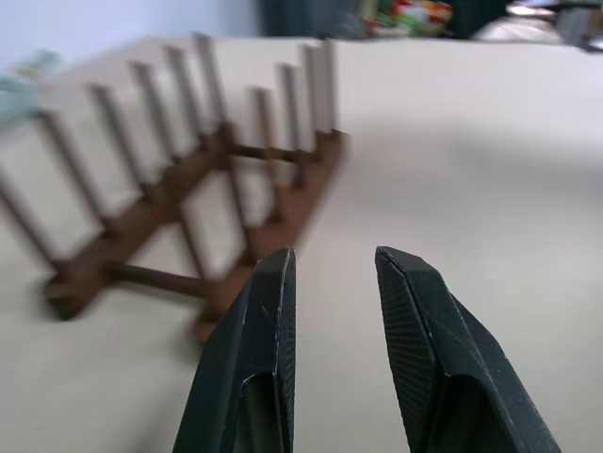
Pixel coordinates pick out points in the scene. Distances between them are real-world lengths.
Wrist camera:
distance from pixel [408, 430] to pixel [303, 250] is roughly 15.5 cm
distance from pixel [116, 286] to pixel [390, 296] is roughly 18.6 cm
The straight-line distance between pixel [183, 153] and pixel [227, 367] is 29.9 cm.
